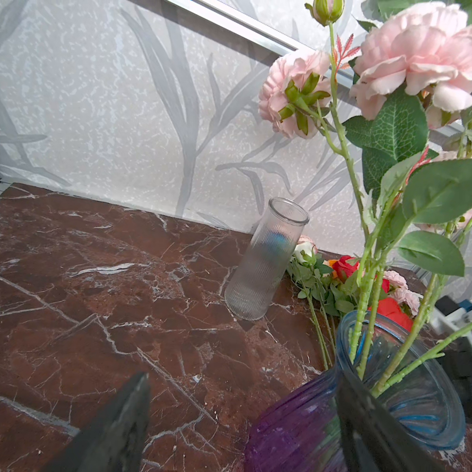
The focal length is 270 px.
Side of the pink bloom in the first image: right.
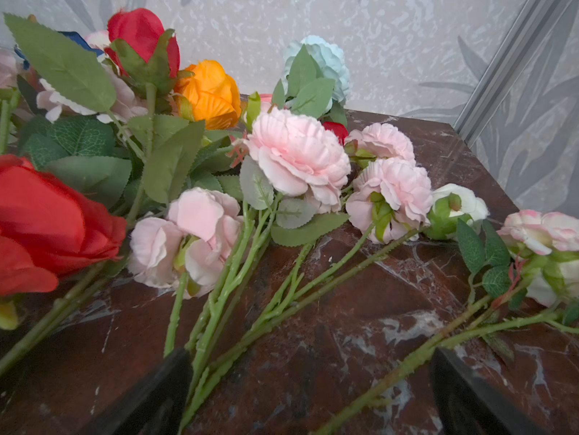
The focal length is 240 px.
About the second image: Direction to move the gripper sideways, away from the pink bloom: left.
